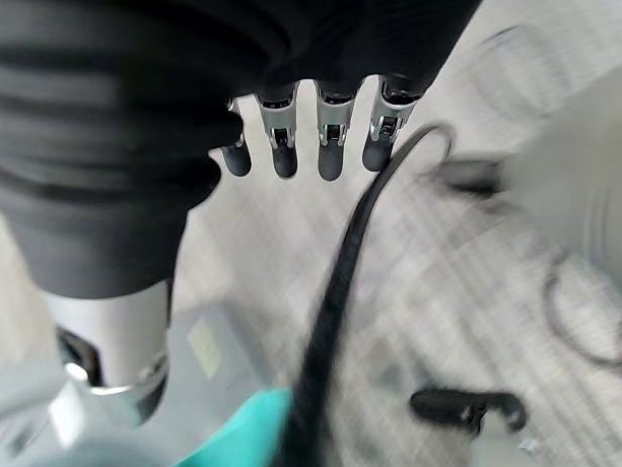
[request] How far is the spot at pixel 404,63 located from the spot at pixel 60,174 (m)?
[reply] 0.085 meters
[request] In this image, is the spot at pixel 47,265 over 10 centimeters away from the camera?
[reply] no
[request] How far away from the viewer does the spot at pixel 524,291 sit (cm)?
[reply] 52.7 centimeters
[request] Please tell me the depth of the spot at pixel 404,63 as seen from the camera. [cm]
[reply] 9.1 centimeters
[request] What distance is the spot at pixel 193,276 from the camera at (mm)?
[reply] 741 millimeters
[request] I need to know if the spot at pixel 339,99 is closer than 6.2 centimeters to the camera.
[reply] no
